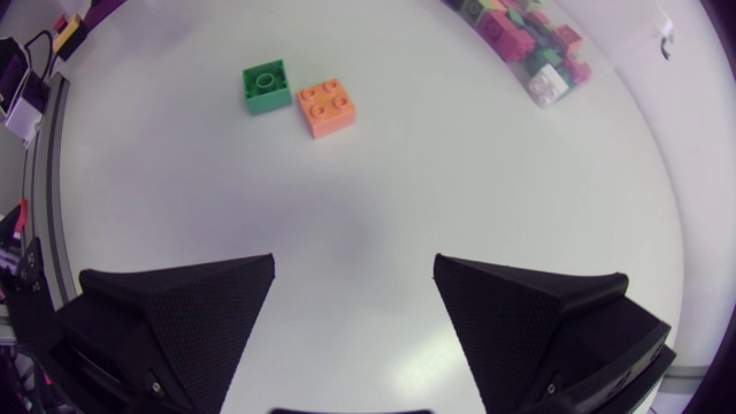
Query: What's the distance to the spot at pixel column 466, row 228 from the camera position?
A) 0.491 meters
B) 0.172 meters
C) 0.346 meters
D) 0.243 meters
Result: B) 0.172 meters
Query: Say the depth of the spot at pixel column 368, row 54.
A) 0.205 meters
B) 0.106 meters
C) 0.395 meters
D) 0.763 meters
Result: A) 0.205 meters
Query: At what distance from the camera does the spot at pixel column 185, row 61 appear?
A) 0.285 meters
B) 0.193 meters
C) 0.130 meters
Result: B) 0.193 meters
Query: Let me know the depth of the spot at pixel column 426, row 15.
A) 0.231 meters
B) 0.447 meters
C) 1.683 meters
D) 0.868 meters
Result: A) 0.231 meters
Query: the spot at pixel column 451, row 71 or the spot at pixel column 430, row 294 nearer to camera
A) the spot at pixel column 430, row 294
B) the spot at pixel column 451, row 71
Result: A) the spot at pixel column 430, row 294
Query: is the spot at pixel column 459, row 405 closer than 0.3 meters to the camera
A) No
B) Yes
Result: B) Yes
